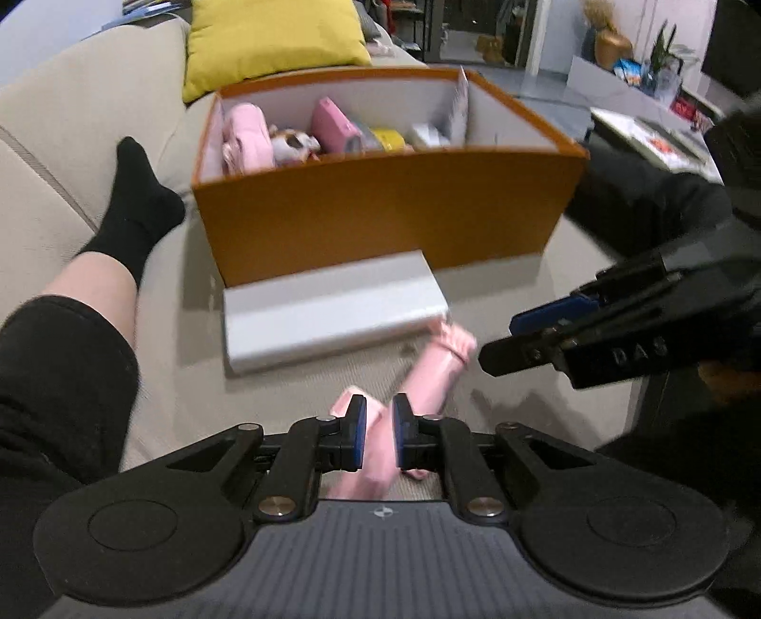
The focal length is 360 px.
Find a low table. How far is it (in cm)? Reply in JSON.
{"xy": [656, 137], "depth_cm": 60.5}
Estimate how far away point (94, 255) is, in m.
0.24
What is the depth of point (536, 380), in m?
0.25
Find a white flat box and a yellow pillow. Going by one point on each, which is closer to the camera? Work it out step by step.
White flat box: pixel (332, 309), depth ~ 23.7 cm
Yellow pillow: pixel (270, 38), depth ~ 59.4 cm
Compare the depths: 23.7 < 59.4
Closer: white flat box
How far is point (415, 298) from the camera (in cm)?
24.7
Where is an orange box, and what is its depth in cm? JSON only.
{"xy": [380, 214], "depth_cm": 22.7}
